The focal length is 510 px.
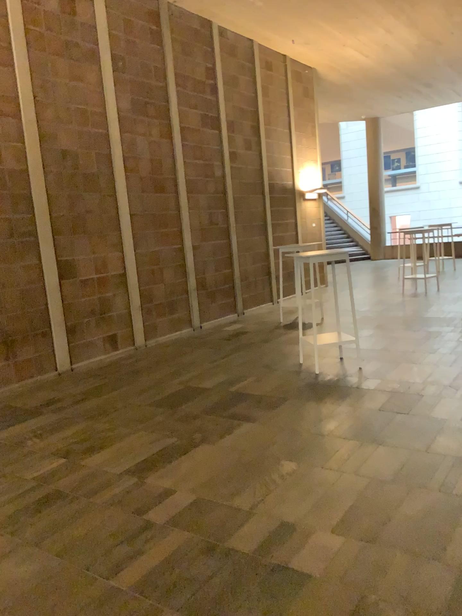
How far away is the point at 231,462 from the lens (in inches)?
129

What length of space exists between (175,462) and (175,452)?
154 millimetres

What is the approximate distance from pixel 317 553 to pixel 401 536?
1.34 feet

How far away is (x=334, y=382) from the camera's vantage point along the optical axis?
15.4ft

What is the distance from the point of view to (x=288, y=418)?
3928mm

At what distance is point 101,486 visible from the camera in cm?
311

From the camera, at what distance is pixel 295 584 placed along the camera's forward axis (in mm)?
2107

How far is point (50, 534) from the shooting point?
2631mm

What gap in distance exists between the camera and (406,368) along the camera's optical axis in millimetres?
4859

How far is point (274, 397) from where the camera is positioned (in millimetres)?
4453

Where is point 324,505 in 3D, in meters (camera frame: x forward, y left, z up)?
(2.68, -0.48, -1.04)

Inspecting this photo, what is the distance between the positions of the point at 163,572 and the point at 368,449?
62.0 inches

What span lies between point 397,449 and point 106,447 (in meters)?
1.99

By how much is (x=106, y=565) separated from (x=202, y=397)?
231 centimetres

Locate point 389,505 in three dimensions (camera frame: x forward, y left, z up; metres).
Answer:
(2.63, -0.81, -1.02)

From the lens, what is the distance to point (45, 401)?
4746 mm

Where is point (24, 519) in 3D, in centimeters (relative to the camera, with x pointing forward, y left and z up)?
(279, 113, -116)
